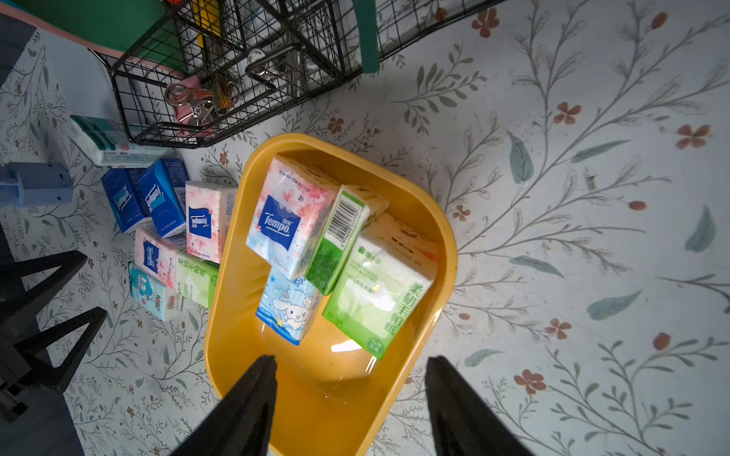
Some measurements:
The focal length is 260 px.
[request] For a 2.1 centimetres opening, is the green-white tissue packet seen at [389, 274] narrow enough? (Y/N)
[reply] N.
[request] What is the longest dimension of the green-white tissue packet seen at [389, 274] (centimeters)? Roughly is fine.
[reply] 7
